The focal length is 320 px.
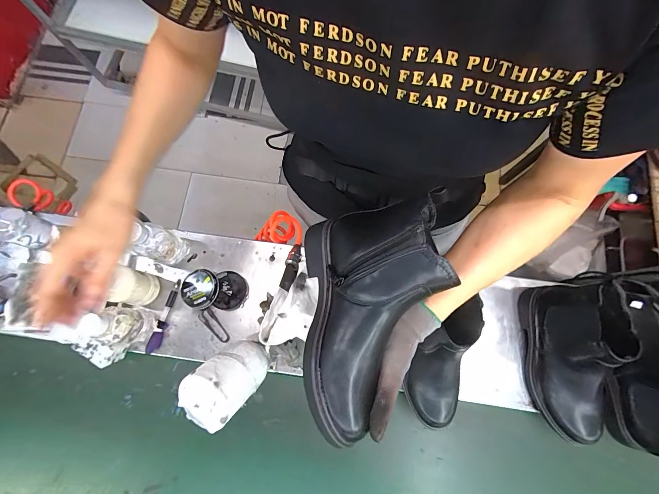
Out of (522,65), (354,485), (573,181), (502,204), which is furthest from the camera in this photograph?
(354,485)

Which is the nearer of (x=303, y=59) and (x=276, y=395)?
(x=303, y=59)

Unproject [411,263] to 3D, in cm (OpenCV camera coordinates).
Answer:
(7.6, 1.5, 29.5)

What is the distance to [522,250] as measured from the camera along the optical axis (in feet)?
1.079

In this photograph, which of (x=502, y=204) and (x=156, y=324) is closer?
(x=502, y=204)

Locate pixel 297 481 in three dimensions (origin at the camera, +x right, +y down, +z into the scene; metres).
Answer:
(-0.054, 0.404, 0.544)

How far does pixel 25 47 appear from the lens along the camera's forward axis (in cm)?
175.6

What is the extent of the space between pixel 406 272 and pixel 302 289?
0.214 metres

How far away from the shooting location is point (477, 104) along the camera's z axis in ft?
0.694

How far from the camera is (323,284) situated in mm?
351

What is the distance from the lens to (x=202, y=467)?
1.809 feet

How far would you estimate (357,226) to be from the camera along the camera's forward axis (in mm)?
356

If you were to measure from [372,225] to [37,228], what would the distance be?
61.3cm

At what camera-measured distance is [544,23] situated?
0.540 ft

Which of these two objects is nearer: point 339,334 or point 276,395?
point 339,334

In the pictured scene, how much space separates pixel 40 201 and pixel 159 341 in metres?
0.402

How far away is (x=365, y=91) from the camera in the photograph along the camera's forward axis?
23.5 centimetres

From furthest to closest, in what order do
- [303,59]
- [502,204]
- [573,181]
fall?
[502,204] → [573,181] → [303,59]

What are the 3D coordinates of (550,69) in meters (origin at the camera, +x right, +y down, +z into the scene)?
(0.125, -0.100, 0.179)

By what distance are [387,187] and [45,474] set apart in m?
0.748

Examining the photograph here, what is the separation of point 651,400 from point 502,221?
0.421 meters

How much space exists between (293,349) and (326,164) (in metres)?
0.309

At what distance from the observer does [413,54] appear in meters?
0.201
